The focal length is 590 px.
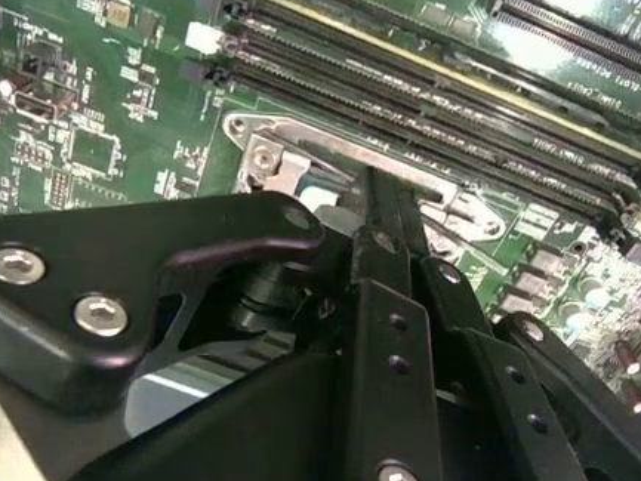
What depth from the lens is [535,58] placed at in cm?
17.5

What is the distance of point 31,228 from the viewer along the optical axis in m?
0.078

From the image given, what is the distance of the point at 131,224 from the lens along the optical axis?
0.088 metres

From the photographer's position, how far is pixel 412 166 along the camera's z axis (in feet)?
0.647

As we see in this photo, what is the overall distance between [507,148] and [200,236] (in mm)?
128

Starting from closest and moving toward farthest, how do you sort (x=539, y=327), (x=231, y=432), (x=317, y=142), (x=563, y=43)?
(x=231, y=432)
(x=539, y=327)
(x=563, y=43)
(x=317, y=142)

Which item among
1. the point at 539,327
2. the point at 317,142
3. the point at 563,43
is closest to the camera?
the point at 539,327

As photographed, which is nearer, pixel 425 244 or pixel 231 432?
pixel 231 432

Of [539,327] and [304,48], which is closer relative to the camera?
[539,327]

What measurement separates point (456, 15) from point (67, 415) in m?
0.151

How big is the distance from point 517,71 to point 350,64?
0.169 ft

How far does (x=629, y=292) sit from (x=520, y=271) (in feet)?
0.144

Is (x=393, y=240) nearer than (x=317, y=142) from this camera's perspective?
Yes

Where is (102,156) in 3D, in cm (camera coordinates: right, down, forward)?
(-7.8, -3.0, 21.1)

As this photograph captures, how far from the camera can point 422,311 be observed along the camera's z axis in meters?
0.098

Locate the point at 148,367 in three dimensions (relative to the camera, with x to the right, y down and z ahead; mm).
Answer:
(-27, 20, 95)

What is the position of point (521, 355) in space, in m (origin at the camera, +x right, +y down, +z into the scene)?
(0.034, 0.020, 0.099)

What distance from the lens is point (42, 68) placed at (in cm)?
19.1

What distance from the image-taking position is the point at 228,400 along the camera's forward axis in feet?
0.243

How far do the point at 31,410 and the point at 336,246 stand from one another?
67 mm

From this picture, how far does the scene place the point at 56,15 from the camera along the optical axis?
186 millimetres

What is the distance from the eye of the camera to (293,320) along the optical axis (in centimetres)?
11.1

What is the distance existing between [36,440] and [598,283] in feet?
0.637
